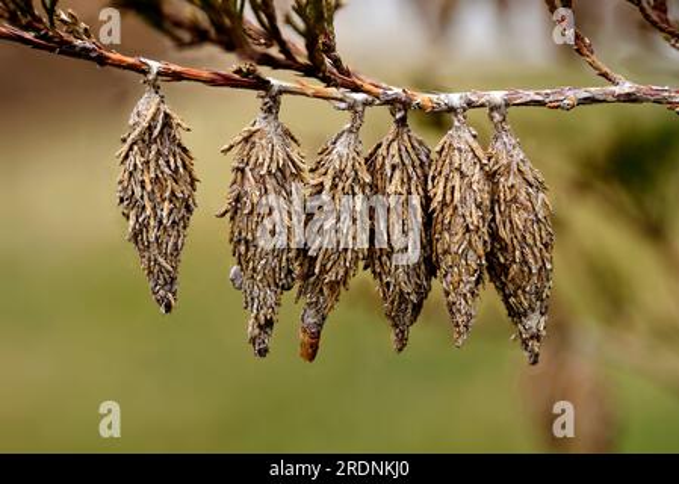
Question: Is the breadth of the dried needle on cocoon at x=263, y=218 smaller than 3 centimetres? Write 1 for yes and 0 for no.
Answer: 1

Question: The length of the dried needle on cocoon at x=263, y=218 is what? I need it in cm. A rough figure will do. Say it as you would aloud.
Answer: Four centimetres.

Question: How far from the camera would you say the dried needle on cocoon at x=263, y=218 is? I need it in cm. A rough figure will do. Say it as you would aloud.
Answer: Twenty-six centimetres.

